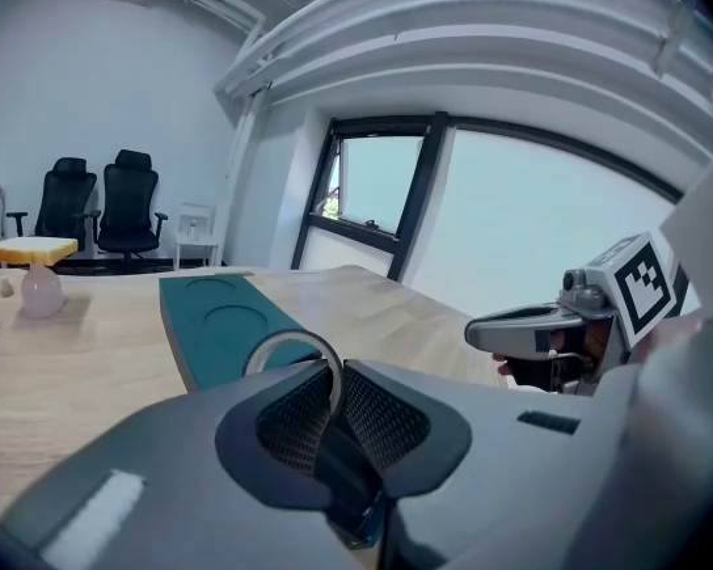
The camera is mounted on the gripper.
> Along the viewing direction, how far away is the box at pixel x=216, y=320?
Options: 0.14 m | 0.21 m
0.21 m
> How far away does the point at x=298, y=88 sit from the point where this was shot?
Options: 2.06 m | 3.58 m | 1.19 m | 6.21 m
1.19 m
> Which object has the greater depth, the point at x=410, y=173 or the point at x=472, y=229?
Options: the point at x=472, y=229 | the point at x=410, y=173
the point at x=410, y=173
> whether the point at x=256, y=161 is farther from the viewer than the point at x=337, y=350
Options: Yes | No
Yes
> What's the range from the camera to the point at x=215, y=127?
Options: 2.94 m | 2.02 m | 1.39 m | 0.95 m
1.39 m
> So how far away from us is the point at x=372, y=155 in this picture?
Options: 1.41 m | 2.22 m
1.41 m
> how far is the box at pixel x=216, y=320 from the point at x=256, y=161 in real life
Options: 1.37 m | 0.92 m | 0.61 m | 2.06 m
2.06 m
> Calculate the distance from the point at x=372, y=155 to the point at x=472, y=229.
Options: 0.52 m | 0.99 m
0.99 m
